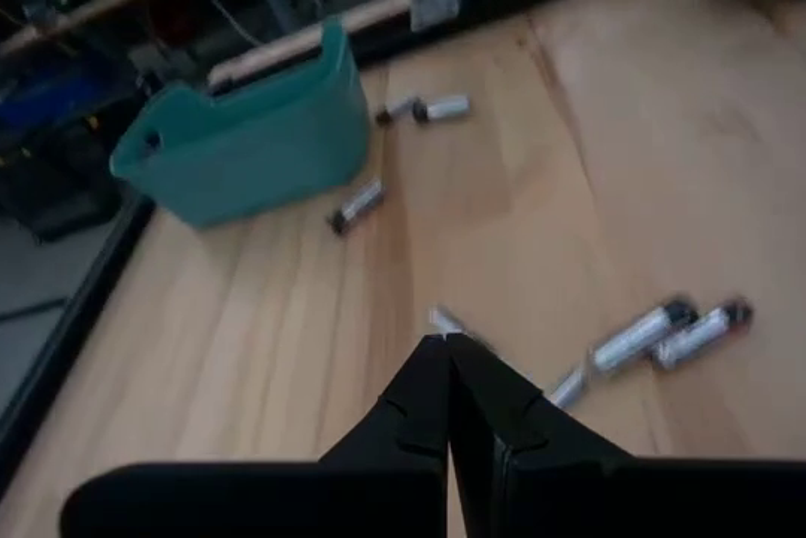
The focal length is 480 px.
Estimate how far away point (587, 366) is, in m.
0.217
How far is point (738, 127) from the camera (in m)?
0.273
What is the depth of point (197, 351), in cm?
32.2
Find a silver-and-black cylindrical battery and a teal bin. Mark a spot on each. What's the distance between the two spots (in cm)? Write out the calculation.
Silver-and-black cylindrical battery: pixel (679, 348), depth ≈ 19.9 cm
Teal bin: pixel (226, 156), depth ≈ 34.9 cm
Offset across the image ≈ 26.7 cm
Depth offset = 34.9 − 19.9 = 15.0 cm
Total distance = √(offset across the image² + depth offset²) = √(26.7² + 15.0²) = 30.6 cm
